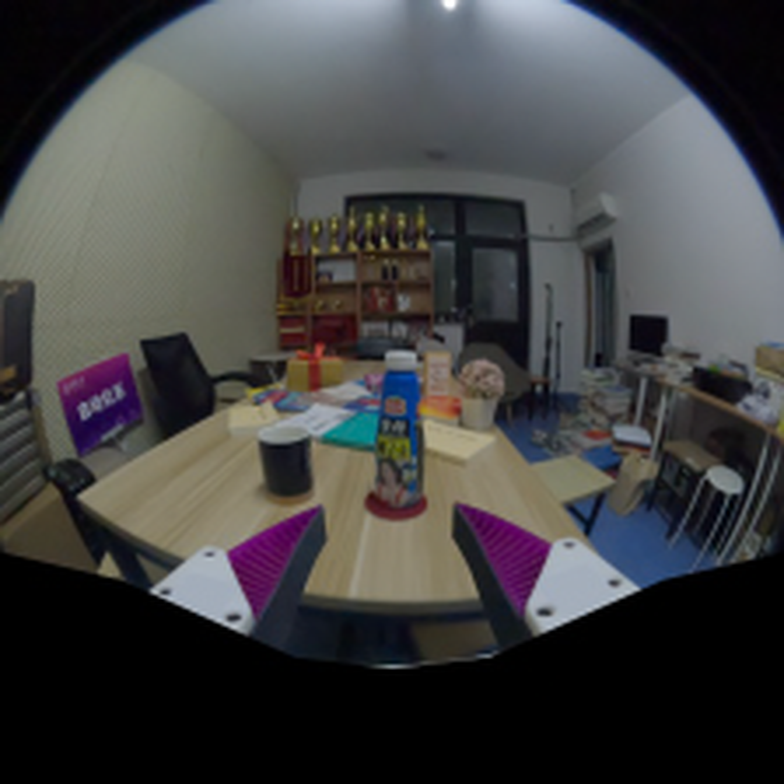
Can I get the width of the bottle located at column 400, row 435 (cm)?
5.4 centimeters
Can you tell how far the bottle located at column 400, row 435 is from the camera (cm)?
Looks like 38.9 centimeters.
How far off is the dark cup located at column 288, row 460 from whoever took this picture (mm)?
That's 402 millimeters.
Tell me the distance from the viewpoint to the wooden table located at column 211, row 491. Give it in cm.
Somewhere near 41.7 centimeters.
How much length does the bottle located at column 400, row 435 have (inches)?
Probably 8.5 inches.
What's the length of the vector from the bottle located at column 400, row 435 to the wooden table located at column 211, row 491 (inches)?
The distance is about 12.9 inches.
